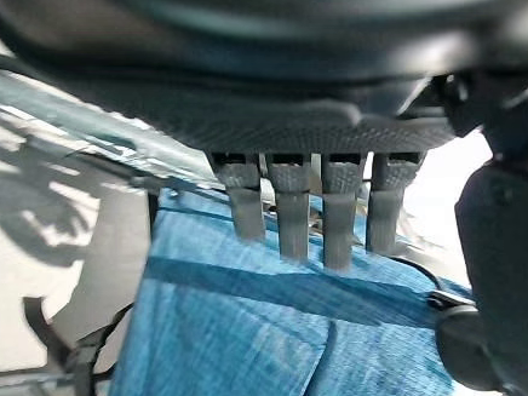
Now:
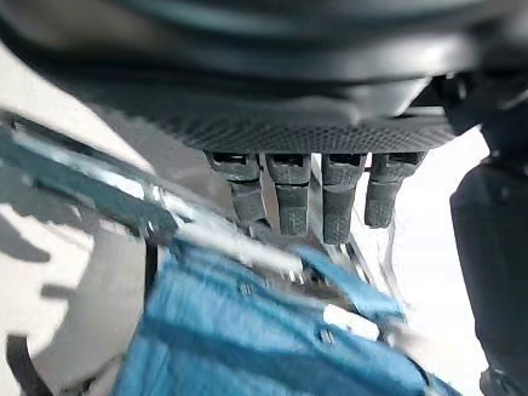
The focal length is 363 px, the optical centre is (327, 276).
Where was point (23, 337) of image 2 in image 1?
[39, 298]
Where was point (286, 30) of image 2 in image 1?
on the gripper
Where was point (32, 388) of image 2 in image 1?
[51, 343]
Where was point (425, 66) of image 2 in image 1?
on the gripper
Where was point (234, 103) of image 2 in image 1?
on the gripper
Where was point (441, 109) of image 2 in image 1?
on the gripper
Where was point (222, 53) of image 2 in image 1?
on the gripper
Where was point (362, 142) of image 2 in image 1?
on the gripper
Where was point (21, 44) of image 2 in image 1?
on the gripper
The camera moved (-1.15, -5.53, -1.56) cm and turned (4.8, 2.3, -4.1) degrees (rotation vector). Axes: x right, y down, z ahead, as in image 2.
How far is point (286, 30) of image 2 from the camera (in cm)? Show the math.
Same point in image 1: it moves with the camera, so can't triangulate
Depth by eye ≈ 4.3 cm
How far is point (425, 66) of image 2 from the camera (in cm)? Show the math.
Same point in image 1: it moves with the camera, so can't triangulate
Depth by eye ≈ 4.8 cm
